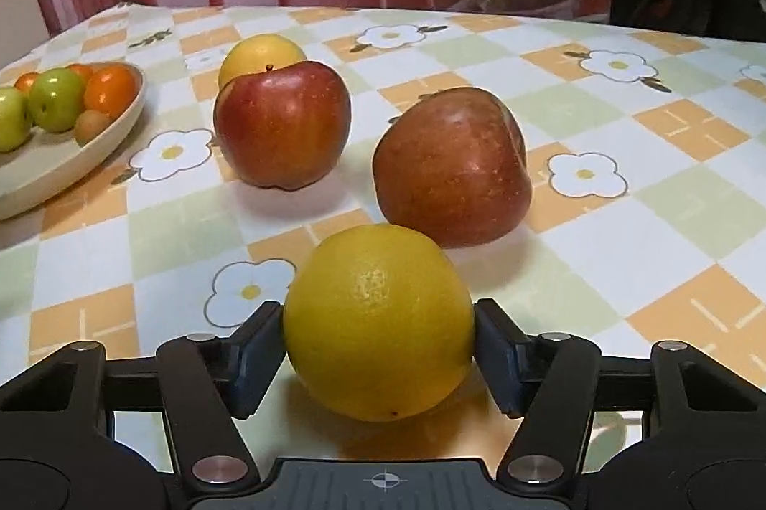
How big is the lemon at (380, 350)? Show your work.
True span ~ 4.8 cm
Endpoints: (369, 225), (387, 420)
Span in the image = sqrt((387 - 369)**2 + (420 - 225)**2) = 196 px
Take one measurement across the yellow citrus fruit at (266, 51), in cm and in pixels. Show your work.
True span ~ 4.6 cm
Endpoints: (219, 68), (295, 42)
Span in the image = sqrt((295 - 219)**2 + (68 - 42)**2) = 80 px
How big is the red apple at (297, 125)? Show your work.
True span ~ 6.3 cm
Endpoints: (218, 143), (350, 114)
Span in the image = sqrt((350 - 218)**2 + (143 - 114)**2) = 135 px
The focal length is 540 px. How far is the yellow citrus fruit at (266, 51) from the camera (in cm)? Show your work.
Depth = focal length * true span / span in the image = 540 * 4.6 / 80 = 31.1 cm
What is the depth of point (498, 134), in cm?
18.5
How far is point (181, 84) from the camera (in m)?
0.387
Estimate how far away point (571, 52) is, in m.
0.368
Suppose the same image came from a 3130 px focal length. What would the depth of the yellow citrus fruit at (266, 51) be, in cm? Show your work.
Depth = focal length * true span / span in the image = 3130 * 4.6 / 80 = 180.0 cm
